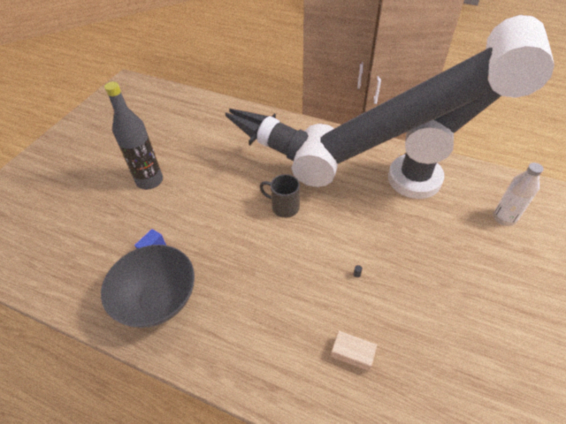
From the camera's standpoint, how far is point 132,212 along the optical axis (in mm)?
1075

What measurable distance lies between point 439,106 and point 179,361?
751mm

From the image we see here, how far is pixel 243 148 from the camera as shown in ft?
3.999

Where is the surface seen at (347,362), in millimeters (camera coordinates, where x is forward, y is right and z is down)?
(811, 127, 298)

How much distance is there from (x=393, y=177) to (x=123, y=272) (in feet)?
2.311

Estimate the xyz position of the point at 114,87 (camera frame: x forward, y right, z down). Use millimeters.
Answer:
(911, -371, -276)

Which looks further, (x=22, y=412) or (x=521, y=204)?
(x=22, y=412)

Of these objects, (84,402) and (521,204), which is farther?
(84,402)

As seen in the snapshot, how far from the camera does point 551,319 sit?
85.8 centimetres

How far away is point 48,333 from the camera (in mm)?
1740

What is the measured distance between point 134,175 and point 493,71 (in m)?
0.867

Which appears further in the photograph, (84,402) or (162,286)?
(84,402)

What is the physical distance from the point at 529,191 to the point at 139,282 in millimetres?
903

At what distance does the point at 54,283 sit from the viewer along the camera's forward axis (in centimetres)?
94.6

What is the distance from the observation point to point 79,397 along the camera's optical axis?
1575 millimetres

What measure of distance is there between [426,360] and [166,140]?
932mm

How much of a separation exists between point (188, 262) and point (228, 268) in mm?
102

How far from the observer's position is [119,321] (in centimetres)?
80.9

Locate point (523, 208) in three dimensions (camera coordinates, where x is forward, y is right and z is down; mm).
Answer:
(960, 569, -9)

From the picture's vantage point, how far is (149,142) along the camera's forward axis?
104.0 cm

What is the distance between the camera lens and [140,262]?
36.67 inches
